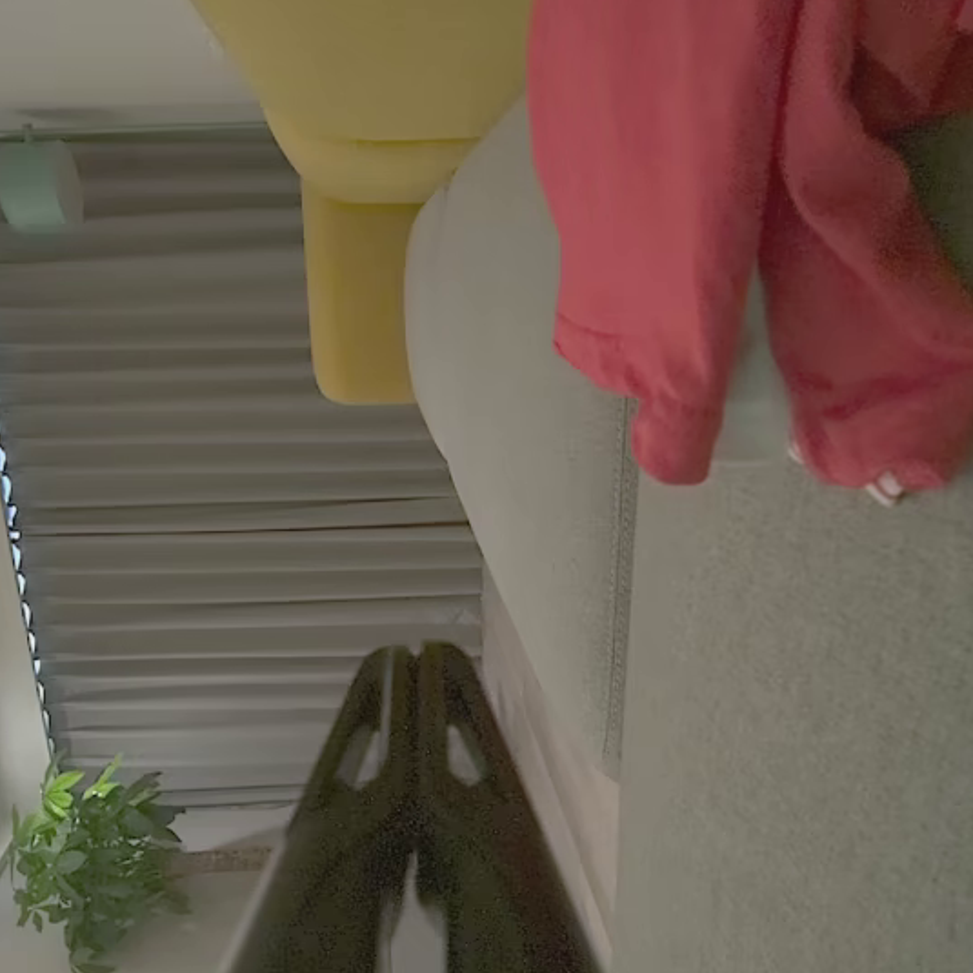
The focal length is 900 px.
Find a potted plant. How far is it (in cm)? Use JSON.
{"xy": [93, 844], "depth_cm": 335.7}
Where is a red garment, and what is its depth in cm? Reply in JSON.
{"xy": [781, 13], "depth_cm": 14.8}
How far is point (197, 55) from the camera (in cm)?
215.2
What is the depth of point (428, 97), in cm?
102.0
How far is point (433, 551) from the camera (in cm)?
386.1
